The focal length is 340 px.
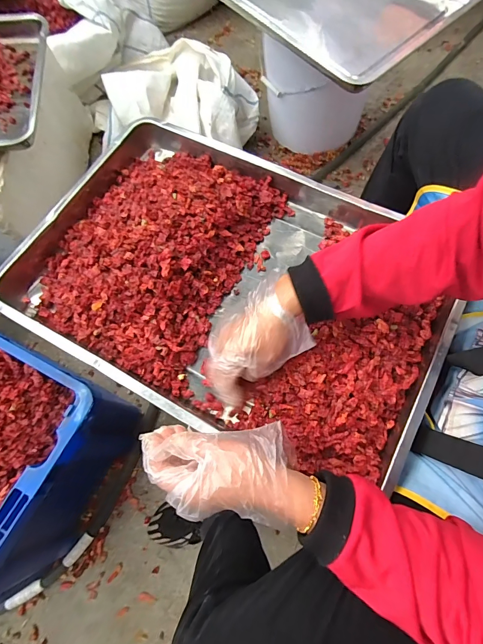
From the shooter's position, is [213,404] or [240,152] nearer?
[213,404]

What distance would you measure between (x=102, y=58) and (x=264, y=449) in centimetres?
122.9

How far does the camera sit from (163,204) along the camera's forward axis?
489 mm

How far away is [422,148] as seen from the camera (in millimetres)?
473

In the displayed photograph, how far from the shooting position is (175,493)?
30.5 cm

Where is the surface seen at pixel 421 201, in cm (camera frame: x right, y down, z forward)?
(28.2, -18.9, 50.5)

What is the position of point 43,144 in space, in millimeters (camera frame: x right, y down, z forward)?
(-495, -446, 893)

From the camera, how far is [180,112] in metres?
1.005

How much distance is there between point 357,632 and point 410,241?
1.220 ft

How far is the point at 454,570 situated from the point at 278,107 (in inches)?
42.64

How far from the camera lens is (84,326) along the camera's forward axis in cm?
48.4

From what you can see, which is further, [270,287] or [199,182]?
[199,182]

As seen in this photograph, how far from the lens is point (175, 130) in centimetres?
57.6

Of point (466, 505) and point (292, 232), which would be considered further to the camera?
point (292, 232)

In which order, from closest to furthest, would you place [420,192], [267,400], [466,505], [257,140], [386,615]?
[386,615] → [466,505] → [267,400] → [420,192] → [257,140]

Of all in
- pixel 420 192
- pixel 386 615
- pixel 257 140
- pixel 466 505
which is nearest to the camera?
pixel 386 615

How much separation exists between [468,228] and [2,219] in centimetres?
84.0

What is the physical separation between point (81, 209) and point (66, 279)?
0.463ft

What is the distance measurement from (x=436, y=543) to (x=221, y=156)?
1.896 feet

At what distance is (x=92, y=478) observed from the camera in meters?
0.723

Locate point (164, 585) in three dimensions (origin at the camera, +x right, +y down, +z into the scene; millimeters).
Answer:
(-157, 547, 712)

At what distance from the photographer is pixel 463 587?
0.823 feet

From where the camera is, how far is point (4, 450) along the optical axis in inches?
21.39
